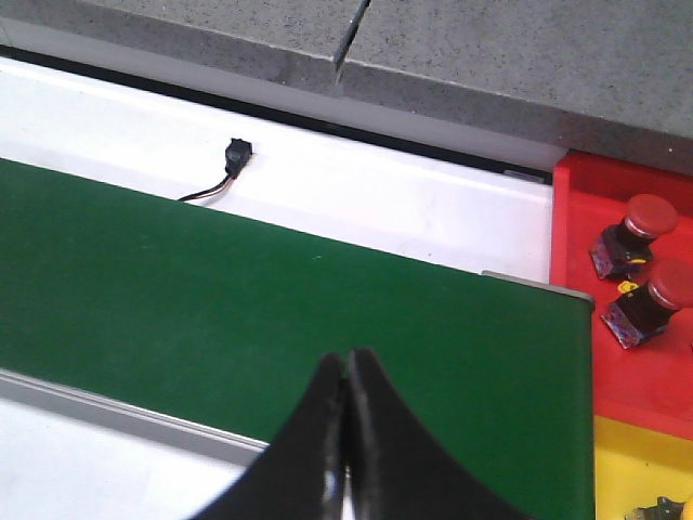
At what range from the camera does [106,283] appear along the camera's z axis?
1.134ft

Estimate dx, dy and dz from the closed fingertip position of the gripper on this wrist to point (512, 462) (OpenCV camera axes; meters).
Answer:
(0.089, 0.086, 0.178)

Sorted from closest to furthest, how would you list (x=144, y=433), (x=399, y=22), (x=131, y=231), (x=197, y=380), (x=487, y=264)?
(x=197, y=380), (x=144, y=433), (x=131, y=231), (x=487, y=264), (x=399, y=22)

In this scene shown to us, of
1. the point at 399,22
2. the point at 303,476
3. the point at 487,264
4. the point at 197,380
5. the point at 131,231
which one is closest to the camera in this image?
the point at 303,476

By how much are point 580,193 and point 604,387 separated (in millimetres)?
192

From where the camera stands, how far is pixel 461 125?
0.48m

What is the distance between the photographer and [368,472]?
0.07m

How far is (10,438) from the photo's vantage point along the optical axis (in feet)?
1.15

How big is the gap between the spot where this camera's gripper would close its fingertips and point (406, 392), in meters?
0.21

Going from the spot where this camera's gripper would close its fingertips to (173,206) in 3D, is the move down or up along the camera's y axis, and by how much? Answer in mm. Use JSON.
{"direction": "up", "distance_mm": 62}

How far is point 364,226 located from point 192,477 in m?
0.24

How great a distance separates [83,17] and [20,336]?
1.069 feet

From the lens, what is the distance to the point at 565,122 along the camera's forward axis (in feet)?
1.46

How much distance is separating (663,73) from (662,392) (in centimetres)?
27.5

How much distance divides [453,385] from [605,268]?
0.20m

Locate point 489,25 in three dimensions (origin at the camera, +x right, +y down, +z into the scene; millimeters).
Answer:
(130, -208, 497)

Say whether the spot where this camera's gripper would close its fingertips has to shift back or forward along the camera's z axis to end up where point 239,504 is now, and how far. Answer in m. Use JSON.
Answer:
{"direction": "back", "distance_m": 0.054}

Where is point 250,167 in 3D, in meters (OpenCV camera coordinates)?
(-0.095, -0.077, 0.505)

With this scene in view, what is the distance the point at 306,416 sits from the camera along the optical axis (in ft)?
0.28

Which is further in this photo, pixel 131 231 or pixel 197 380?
pixel 131 231

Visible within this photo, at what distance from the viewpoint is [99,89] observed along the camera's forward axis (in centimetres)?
55.7

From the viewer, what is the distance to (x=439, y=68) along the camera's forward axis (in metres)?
0.46

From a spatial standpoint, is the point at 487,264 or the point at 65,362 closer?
the point at 65,362

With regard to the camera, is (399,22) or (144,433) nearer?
(144,433)

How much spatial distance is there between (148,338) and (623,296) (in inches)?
13.19

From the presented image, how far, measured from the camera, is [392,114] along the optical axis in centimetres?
50.0

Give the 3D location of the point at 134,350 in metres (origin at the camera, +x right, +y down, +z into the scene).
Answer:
(-0.130, 0.061, 0.321)
